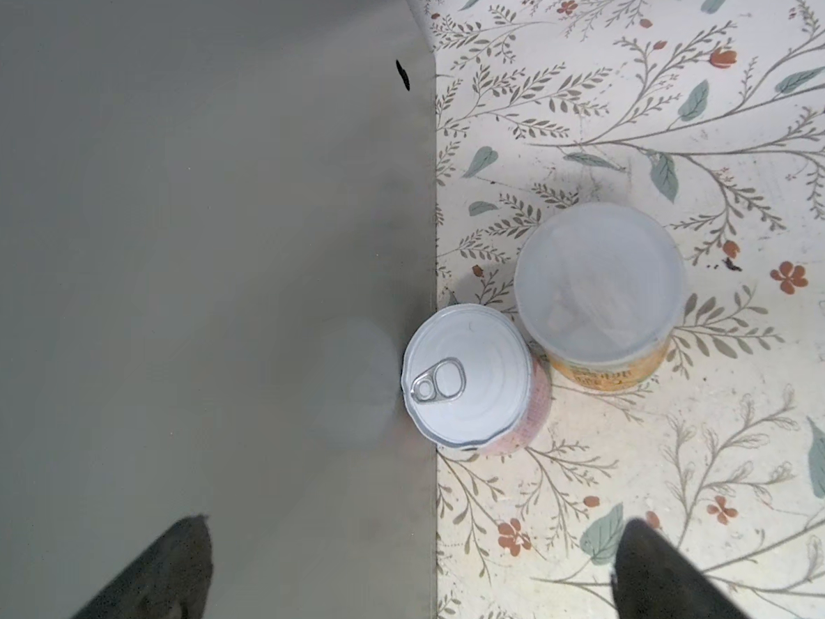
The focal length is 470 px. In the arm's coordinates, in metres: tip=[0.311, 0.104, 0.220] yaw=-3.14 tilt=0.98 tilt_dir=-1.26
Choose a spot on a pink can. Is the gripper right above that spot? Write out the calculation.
Pink can: at (466, 378)
Where the gripper would land: (556, 526)
Offset right in the image: about -0.030 m
Offset up in the image: about 0.069 m
Image right, in the arm's axes = (cos(yaw), sin(yaw)) = (cos(-3.14), sin(-3.14)) = (-1.000, -0.002)
Image up, in the arm's axes = (-sin(yaw), cos(yaw)) = (0.002, -1.000)
Move = offset right * image right + offset up * image up = -0.030 * (-1.000, -0.002) + 0.069 * (0.002, -1.000) = (0.030, -0.069) m
Target = tip + move = (0.311, 0.104) + (0.030, -0.069) = (0.341, 0.035) m
Length of the move = sqrt(0.030^2 + (-0.069)^2) = 0.075 m
Lined up (within 0.02 m)? 0.075 >= 0.02, so no
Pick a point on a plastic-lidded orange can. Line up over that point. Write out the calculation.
Plastic-lidded orange can: at (600, 297)
Where the gripper would land: (556, 526)
Offset right in the image: about 0.045 m
Offset up in the image: about 0.090 m
Image right, in the arm's axes = (cos(yaw), sin(yaw)) = (cos(-3.14), sin(-3.14)) = (-1.000, -0.002)
Image up, in the arm's axes = (-sin(yaw), cos(yaw)) = (0.002, -1.000)
Move = offset right * image right + offset up * image up = 0.045 * (-1.000, -0.002) + 0.090 * (0.002, -1.000) = (-0.045, -0.090) m
Target = tip + move = (0.311, 0.104) + (-0.045, -0.090) = (0.266, 0.014) m
Length of the move = sqrt((-0.045)^2 + (-0.090)^2) = 0.101 m
Lined up already (within 0.02 m)? 0.101 >= 0.02, so no
